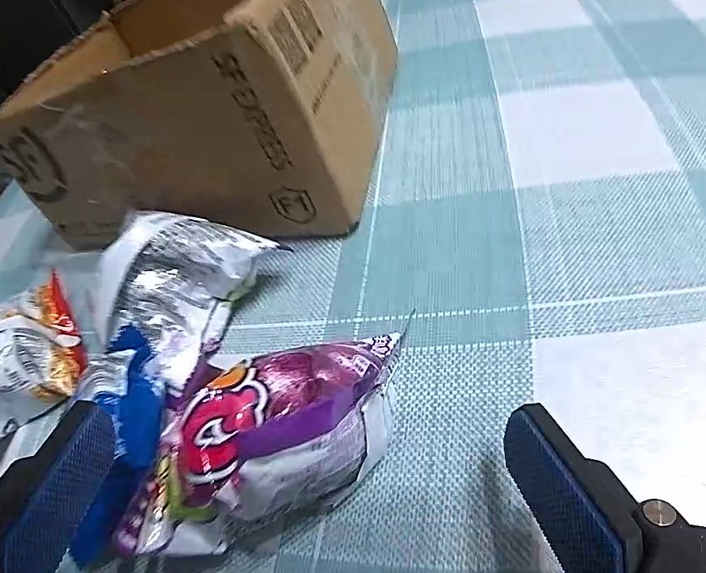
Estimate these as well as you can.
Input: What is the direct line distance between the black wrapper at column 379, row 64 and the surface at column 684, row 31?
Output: No black wrapper visible
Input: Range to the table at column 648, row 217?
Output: 7.2 inches
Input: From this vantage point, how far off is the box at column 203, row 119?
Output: 7.5 inches
